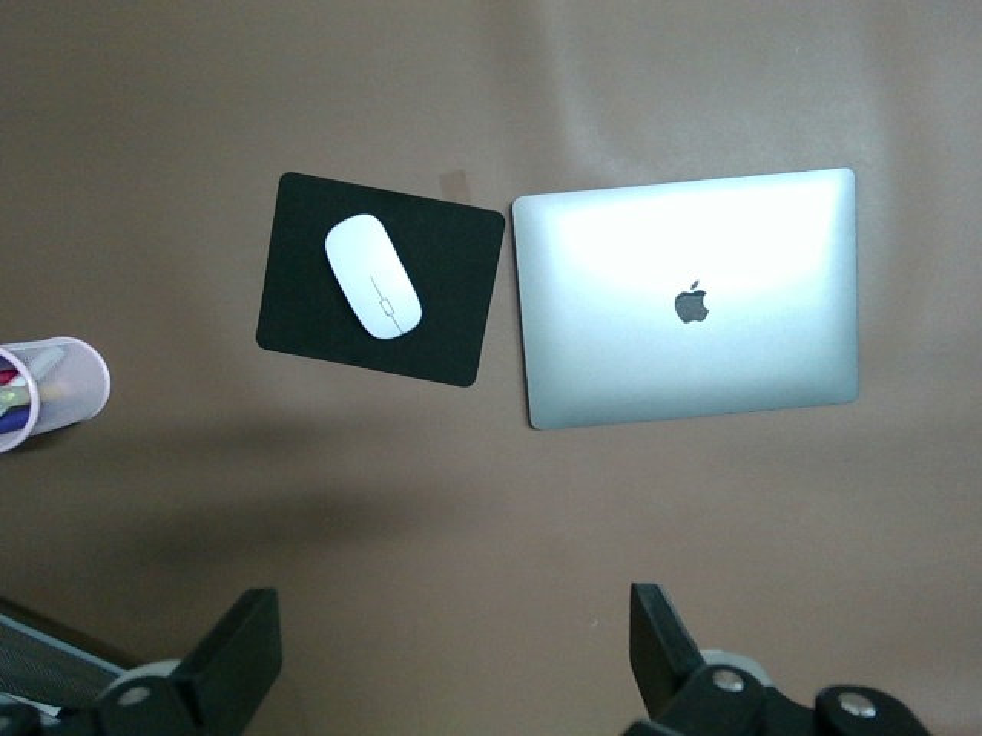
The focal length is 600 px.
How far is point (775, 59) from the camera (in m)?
0.51
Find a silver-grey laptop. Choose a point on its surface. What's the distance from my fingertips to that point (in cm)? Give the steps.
Where the fingertips would meet: pixel (458, 599), depth ~ 16.4 cm
Silver-grey laptop: pixel (694, 298), depth ~ 53.3 cm
Ahead = object depth - fingertip depth = 53.3 - 16.4 = 36.9 cm
Right of the fingertips ~ 18.9 cm
Down from the fingertips ~ -13.1 cm
Total distance = sqrt(ahead**2 + right**2 + down**2) = sqrt(36.9**2 + 18.9**2 + (-13.1)**2) = 43.5 cm
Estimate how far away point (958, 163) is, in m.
0.52
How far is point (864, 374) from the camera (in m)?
0.55
